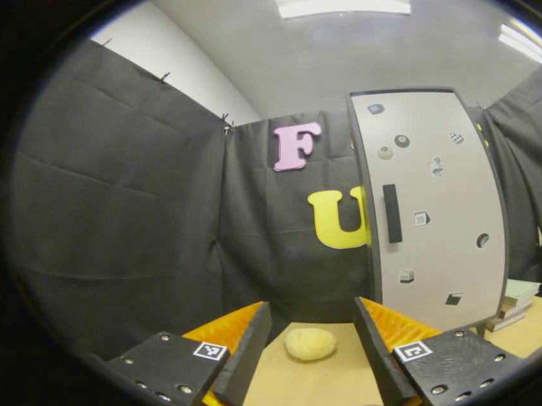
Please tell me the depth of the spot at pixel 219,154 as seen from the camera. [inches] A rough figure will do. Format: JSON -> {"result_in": 51}
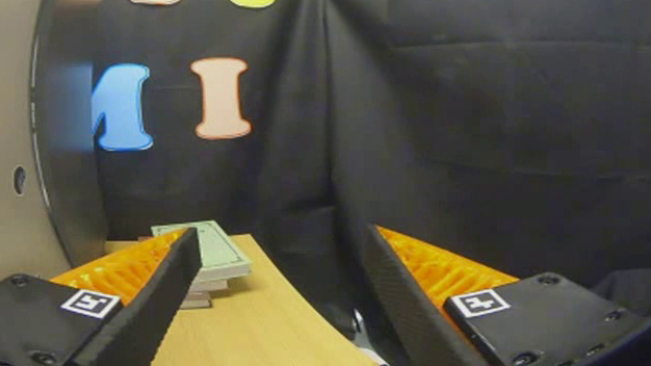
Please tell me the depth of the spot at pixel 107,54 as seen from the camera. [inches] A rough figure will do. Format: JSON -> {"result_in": 28}
